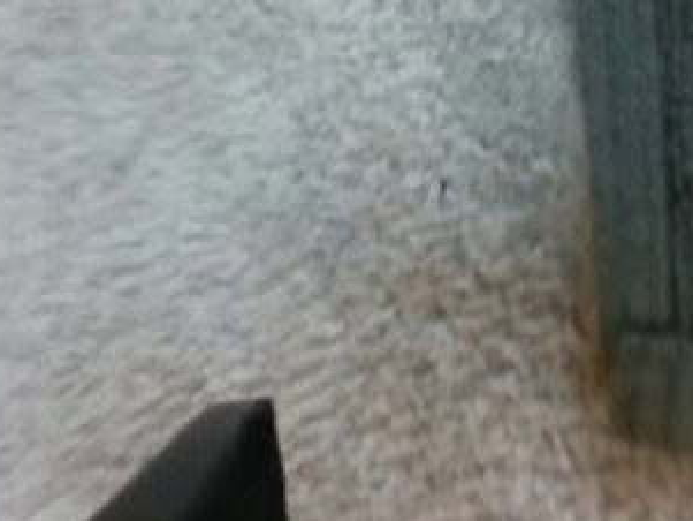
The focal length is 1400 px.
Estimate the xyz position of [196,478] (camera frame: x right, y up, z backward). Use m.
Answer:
(-0.010, -0.015, -0.100)

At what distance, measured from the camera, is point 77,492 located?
170mm

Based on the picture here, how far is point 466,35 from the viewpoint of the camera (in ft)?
0.493

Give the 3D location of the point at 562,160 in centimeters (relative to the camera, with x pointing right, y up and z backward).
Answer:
(2.3, 1.1, -14.9)

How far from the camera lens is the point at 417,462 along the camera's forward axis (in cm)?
15.8

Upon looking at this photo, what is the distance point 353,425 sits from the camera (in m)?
0.159

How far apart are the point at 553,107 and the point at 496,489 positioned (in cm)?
4.3

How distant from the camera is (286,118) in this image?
0.516 feet

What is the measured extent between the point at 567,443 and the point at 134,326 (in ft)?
0.168

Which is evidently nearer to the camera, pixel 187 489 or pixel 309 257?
pixel 187 489

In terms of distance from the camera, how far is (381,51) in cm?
15.3

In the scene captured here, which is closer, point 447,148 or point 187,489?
point 187,489

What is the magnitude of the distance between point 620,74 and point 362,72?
29 millimetres

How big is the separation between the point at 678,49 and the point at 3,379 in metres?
0.087

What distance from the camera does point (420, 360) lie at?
156mm

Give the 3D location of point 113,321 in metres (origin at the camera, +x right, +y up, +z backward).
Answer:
(-0.026, -0.007, -0.166)

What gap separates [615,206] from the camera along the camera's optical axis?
0.146m

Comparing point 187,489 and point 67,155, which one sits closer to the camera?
point 187,489

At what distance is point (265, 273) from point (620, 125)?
4.4 cm

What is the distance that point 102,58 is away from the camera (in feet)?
0.531
